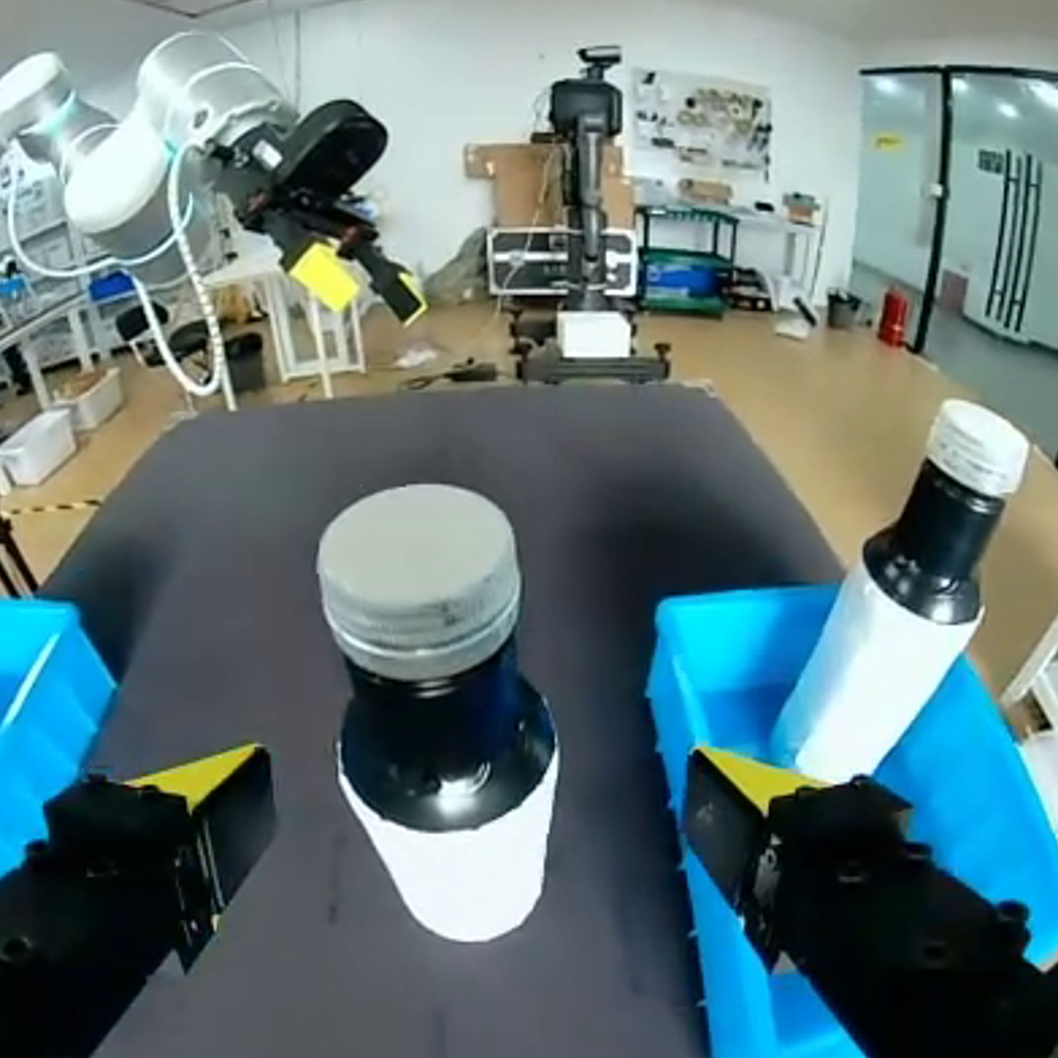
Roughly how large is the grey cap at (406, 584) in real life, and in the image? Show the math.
Physical span: about 3.8 cm
Edge pixels: (322, 598), (517, 568)
Apparent span = sqrt((517 - 322)^2 + (598 - 568)^2) = 197 px
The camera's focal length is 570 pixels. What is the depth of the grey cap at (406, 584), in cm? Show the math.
Distance = focal length * physical span / apparent span = 570 * 3.8 / 197 = 11.0 cm
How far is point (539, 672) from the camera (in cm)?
33.2
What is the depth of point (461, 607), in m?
0.102
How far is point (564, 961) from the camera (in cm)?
20.1
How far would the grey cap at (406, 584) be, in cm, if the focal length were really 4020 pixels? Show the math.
Distance = focal length * physical span / apparent span = 4020 * 3.8 / 197 = 77.5 cm
